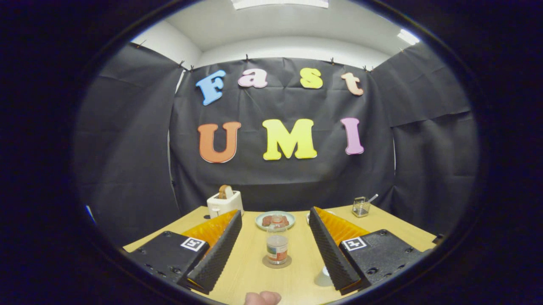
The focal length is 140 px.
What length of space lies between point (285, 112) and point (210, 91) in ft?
2.174

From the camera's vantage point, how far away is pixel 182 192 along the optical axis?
0.855 meters

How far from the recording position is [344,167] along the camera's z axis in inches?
34.60

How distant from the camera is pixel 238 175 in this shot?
0.858 meters

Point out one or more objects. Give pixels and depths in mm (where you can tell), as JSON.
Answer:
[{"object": "small wire basket", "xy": [361, 207]}, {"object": "round brownish coaster", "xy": [285, 264]}, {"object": "banded label", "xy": [277, 245], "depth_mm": 298}]

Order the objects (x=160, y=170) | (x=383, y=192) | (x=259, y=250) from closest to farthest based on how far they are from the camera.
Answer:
(x=259, y=250) → (x=160, y=170) → (x=383, y=192)

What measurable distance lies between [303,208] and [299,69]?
1280 mm

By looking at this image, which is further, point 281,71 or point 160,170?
point 281,71

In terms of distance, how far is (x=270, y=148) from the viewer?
35.00 inches

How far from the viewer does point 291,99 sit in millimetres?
941

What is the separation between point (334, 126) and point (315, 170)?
395 mm

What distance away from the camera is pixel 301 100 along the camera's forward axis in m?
0.941

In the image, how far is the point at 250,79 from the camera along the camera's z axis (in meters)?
0.959

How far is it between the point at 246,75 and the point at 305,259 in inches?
54.77

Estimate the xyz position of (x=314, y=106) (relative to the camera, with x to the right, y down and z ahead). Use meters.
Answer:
(0.287, -0.438, 0.940)

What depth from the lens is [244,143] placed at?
2.917 ft

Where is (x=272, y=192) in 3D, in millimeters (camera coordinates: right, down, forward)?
(-20, 253, 849)

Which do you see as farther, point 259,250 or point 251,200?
point 251,200
